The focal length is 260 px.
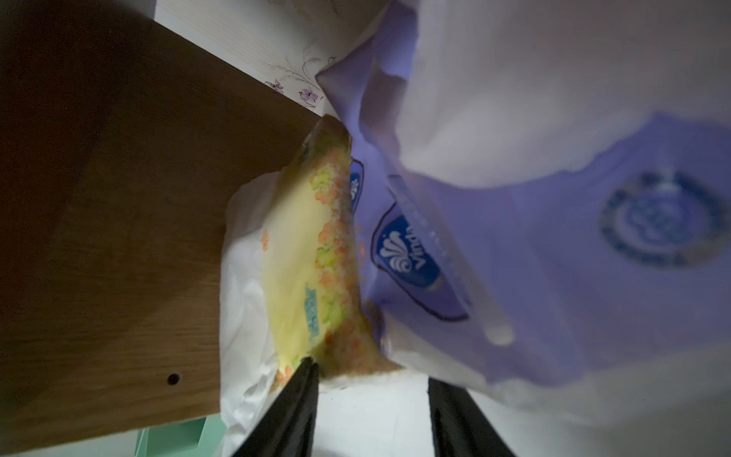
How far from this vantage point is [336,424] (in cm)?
17.9

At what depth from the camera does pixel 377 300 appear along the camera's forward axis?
8.9 centimetres

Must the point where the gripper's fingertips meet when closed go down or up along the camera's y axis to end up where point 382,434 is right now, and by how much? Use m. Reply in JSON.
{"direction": "down", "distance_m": 0.062}

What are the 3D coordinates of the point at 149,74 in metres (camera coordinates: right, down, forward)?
(-0.152, -0.100, 0.179)

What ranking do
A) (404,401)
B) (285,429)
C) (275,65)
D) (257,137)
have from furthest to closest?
(275,65) > (257,137) > (404,401) > (285,429)

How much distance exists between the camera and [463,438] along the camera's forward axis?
62 mm

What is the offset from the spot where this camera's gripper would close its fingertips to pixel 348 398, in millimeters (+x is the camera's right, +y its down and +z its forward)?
(-12, 58, 81)

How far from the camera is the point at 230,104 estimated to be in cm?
21.1

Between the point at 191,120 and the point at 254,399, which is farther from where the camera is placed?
the point at 191,120

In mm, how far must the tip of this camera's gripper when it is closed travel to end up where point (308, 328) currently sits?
27

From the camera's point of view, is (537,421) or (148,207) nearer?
(537,421)

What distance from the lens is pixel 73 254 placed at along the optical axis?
4.63 inches

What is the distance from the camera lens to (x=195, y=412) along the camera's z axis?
0.122m

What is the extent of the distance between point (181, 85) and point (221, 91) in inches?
1.09

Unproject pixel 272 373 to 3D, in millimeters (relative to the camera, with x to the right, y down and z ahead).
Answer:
(-40, 58, 110)

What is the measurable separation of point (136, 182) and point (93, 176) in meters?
0.017

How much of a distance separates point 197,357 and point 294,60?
33.8 centimetres

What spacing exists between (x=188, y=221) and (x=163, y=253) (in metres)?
0.022

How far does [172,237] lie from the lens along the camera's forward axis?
0.146 metres

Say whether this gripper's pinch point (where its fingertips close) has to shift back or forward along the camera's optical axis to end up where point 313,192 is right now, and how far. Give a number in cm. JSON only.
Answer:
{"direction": "forward", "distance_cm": 1.8}

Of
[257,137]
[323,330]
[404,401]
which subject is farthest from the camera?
[257,137]

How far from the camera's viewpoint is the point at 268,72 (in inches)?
13.93

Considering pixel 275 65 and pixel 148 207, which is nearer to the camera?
pixel 148 207

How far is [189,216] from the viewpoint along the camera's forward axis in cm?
15.6

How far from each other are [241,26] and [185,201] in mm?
255

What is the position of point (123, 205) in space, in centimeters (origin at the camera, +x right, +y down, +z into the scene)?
(-13.0, -1.1, 13.7)

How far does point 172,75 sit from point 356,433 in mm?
268
